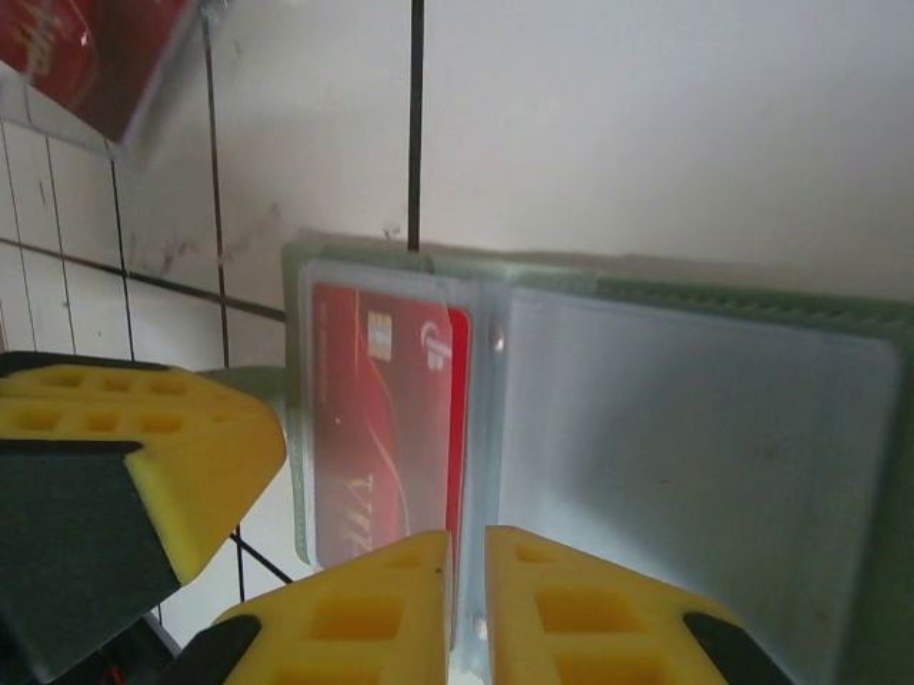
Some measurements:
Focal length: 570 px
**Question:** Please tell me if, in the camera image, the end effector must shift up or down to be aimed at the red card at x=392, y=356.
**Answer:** up

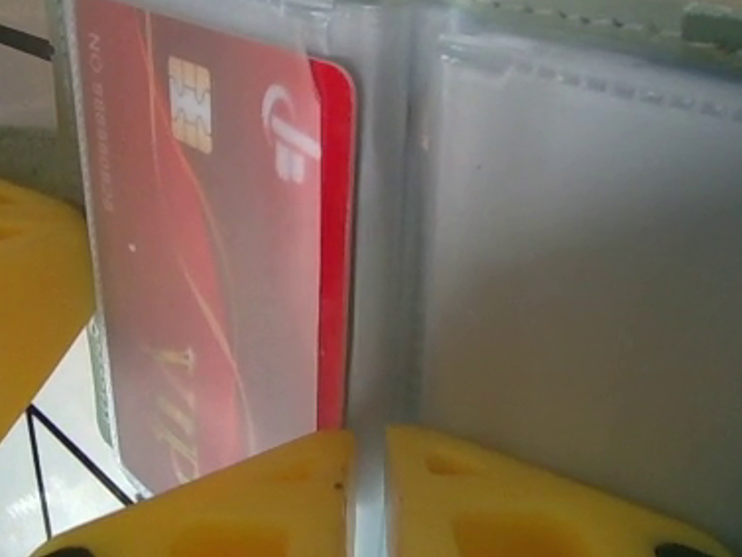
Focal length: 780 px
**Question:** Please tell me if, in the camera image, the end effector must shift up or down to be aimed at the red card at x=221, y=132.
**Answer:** up

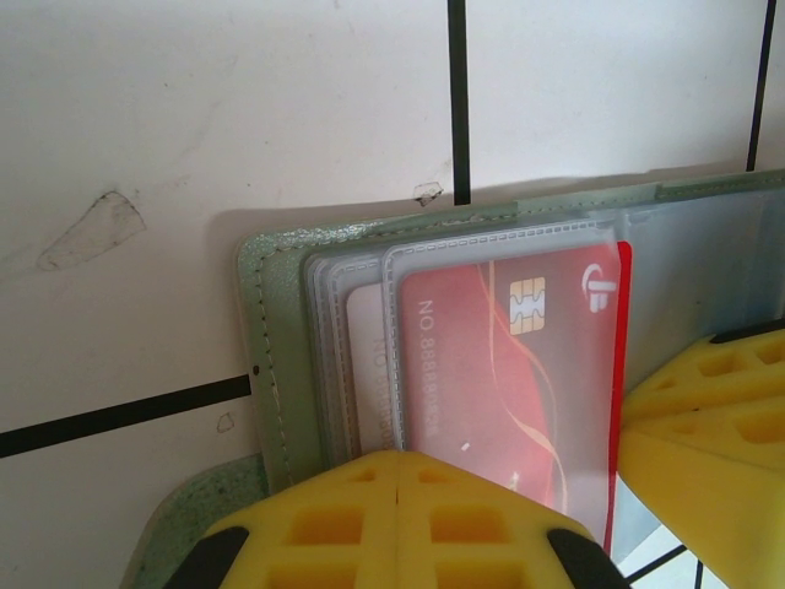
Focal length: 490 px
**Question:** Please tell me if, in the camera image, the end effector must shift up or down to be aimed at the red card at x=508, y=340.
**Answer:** up

